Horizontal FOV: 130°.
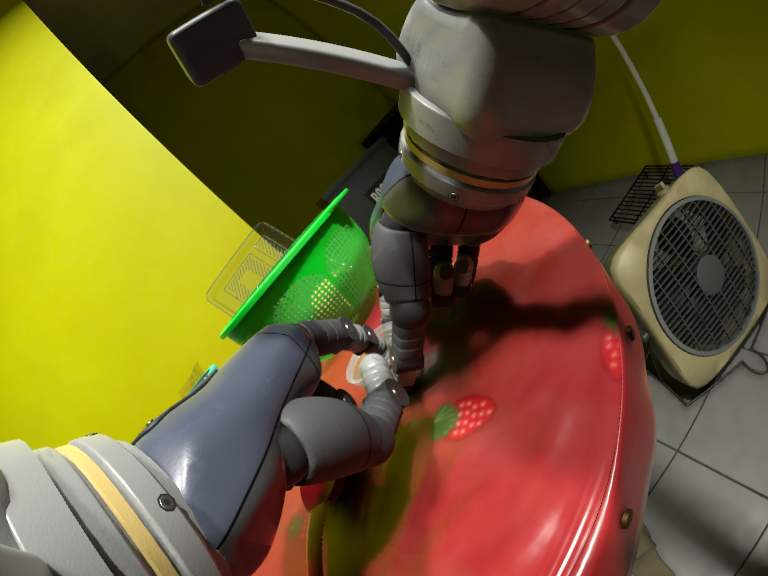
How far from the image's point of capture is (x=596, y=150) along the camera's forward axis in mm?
1275

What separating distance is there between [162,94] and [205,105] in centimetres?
30.5

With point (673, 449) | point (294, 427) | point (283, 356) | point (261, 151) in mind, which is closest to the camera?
point (294, 427)

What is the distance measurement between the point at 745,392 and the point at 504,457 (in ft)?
2.695

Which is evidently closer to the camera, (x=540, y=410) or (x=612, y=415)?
(x=612, y=415)

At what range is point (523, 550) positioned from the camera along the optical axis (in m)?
0.086

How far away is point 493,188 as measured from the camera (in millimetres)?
114

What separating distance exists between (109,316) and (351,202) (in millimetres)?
726

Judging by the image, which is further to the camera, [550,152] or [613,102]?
[613,102]

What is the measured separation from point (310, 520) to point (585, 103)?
0.783ft

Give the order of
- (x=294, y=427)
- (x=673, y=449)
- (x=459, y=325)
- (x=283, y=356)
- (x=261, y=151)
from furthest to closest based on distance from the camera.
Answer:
1. (x=261, y=151)
2. (x=673, y=449)
3. (x=459, y=325)
4. (x=283, y=356)
5. (x=294, y=427)

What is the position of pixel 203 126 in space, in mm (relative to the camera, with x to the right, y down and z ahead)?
(-1025, -917, 1587)

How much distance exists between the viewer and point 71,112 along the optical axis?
0.469 m

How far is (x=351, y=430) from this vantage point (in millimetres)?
101

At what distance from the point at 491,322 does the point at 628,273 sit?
0.538 meters

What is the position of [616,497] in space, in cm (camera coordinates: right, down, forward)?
(7.9, 7.1, 8.0)

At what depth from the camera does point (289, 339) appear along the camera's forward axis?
0.402ft

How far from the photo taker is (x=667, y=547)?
0.360 meters

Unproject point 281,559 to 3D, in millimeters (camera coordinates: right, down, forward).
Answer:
(-71, 187, 173)

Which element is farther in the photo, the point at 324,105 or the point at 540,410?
the point at 324,105

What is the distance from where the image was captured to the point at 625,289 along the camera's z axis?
1.801 ft

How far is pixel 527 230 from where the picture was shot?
0.242m

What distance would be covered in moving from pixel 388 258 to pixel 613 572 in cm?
17.0
